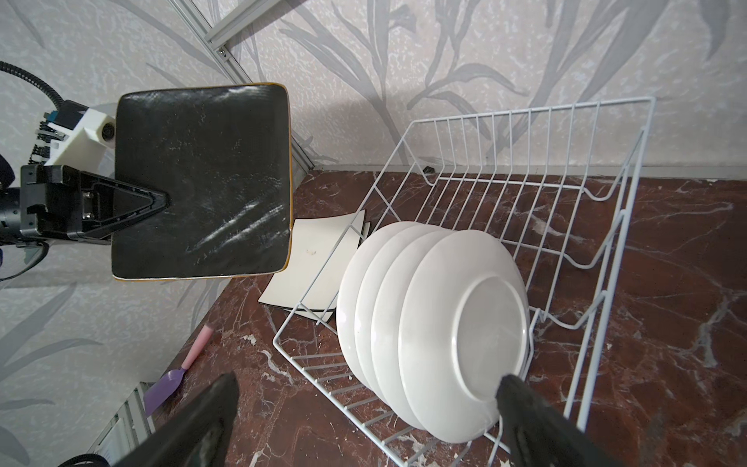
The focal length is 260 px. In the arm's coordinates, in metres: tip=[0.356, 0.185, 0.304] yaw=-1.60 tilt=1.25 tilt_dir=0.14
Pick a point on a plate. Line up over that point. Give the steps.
Plate: at (463, 341)
Where the gripper would land: (486, 456)
Error right in the picture ≈ 0.021 m (as if seen from straight overhead; perspective puts the point's pixel left of the landing spot)
Error up in the picture ≈ 0.064 m
Picture right, in the arm's axes = (cos(yaw), sin(yaw)) = (cos(-1.60), sin(-1.60)) = (-0.029, -1.000)
Picture up, in the arm's axes = (-sin(yaw), cos(yaw)) = (1.000, -0.029)
Move = error right · picture right + error up · picture up = 0.021 · (-0.029, -1.000) + 0.064 · (1.000, -0.029) = (0.063, -0.023) m
Target = tip + move = (0.356, 0.185) + (0.063, -0.023) = (0.419, 0.162) m
Distance to move = √(0.063² + (-0.023)²) = 0.067 m
Lined up to begin with (within 0.02 m)? 0.067 ≥ 0.02, so no
